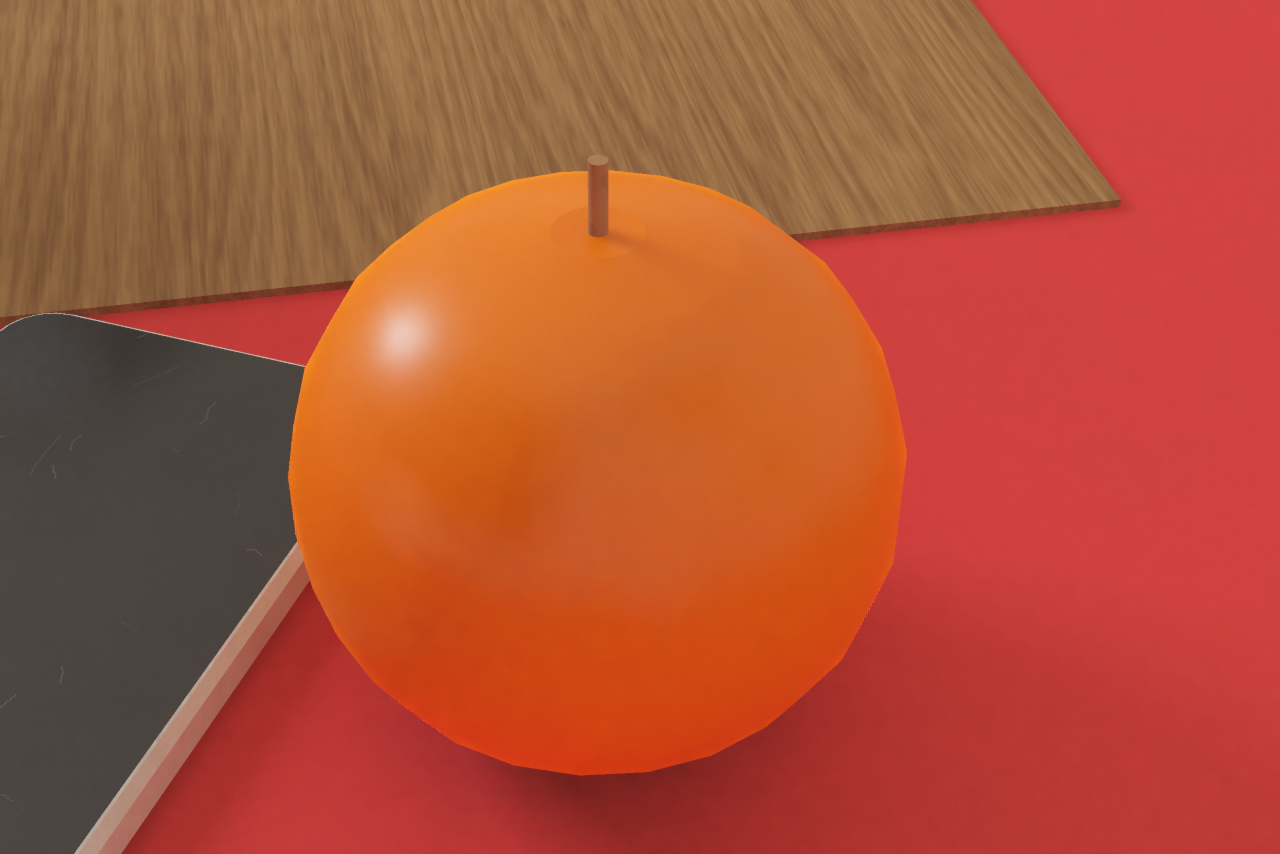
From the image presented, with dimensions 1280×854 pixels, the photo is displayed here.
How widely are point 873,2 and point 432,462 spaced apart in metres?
0.262

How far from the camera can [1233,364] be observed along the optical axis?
1.139 ft

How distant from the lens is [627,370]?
226 millimetres

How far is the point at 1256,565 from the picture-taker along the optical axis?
30.6cm

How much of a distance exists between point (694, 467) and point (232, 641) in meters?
0.089

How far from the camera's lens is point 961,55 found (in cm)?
43.4

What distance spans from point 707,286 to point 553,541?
0.120 ft

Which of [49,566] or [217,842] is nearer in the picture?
[217,842]

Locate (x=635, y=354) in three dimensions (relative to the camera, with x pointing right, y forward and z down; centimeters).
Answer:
(-0.1, 22.7, -0.8)

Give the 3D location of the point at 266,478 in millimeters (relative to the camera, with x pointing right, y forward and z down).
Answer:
(-59, 307, 8)

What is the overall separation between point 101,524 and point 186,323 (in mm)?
65

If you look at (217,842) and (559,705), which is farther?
(217,842)

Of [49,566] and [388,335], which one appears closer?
[388,335]

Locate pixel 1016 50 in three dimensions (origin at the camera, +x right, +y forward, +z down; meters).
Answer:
(0.085, 0.440, -0.085)

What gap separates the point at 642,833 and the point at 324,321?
13.1cm

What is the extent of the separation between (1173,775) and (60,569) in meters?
0.164

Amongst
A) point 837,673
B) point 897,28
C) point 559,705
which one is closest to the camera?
point 559,705

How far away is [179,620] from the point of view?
28.2 centimetres

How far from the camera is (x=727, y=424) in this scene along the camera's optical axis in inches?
8.92

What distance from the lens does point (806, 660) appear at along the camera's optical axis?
242 mm

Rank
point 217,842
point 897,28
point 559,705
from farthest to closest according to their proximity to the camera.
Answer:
point 897,28 → point 217,842 → point 559,705

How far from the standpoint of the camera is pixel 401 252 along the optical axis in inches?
9.76

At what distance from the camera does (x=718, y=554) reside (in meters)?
0.226
